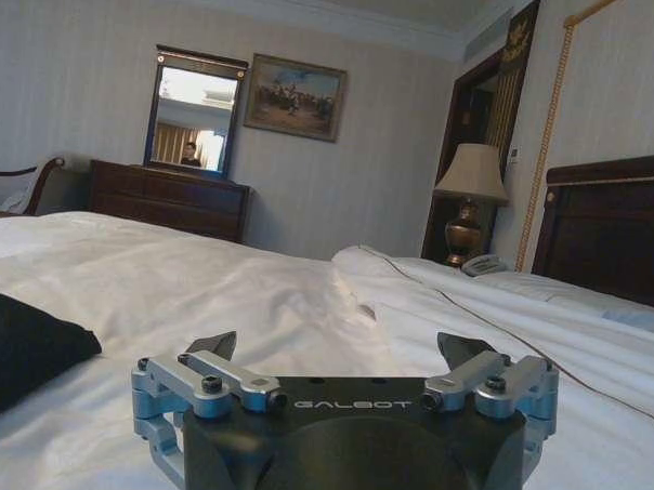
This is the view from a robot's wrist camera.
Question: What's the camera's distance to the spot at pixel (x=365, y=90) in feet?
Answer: approx. 12.0 feet

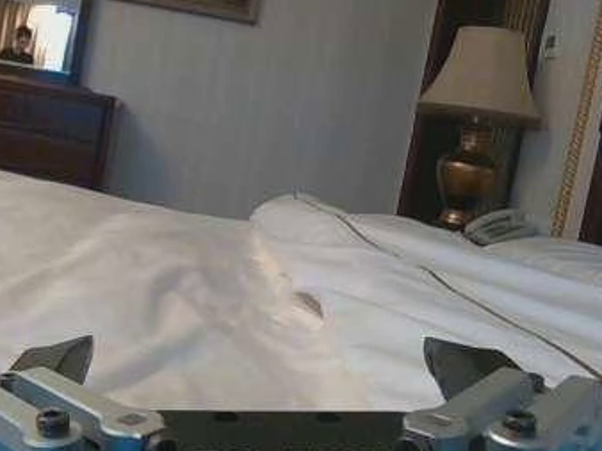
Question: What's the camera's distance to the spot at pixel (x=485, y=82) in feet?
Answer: approx. 7.9 feet

